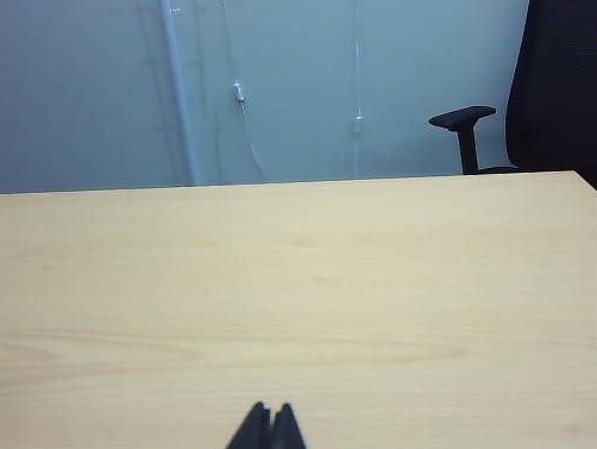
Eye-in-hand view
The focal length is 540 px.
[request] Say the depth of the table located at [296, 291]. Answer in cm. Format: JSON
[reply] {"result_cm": 47.7}
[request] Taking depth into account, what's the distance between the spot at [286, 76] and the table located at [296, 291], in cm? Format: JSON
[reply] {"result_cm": 146.6}
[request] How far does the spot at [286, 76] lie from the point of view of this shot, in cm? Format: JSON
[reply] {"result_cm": 183.2}
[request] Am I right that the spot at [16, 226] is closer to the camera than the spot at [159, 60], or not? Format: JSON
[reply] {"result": true}
